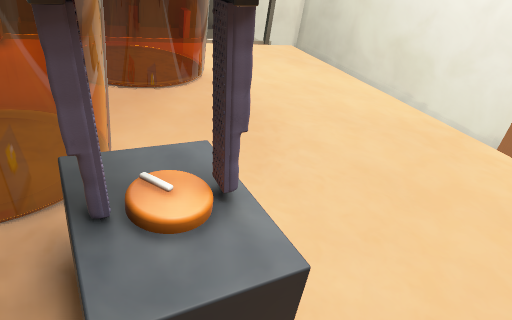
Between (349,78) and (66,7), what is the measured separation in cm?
81.8

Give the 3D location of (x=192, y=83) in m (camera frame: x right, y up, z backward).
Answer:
(-0.123, 0.148, -0.702)

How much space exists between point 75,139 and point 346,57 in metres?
3.488

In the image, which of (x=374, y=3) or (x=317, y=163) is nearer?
(x=317, y=163)

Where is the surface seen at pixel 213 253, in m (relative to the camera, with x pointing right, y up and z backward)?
(-0.024, -0.054, -0.209)

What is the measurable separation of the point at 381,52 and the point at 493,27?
0.888 meters

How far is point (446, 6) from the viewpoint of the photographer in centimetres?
252.6

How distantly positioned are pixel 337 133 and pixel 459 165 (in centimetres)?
19.4

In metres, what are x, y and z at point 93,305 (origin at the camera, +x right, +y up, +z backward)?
(-0.076, -0.068, -0.169)

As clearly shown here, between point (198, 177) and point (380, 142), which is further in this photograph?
point (380, 142)

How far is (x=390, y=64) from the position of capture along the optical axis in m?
2.991

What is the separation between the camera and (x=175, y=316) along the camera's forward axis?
0.566 feet

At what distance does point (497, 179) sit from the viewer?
0.546 meters

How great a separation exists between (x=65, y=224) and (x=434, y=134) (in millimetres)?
611

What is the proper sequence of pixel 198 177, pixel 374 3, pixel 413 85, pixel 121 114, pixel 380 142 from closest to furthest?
pixel 198 177, pixel 121 114, pixel 380 142, pixel 413 85, pixel 374 3

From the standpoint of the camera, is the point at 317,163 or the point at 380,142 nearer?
the point at 317,163

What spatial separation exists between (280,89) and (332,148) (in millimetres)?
245

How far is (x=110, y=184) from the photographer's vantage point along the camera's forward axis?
0.249 m

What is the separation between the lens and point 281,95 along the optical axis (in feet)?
2.361

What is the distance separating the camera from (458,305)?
0.321 meters

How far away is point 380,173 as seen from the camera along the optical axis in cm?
50.7

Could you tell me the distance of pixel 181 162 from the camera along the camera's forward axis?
28.6 centimetres

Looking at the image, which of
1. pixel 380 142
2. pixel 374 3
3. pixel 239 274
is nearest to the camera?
pixel 239 274
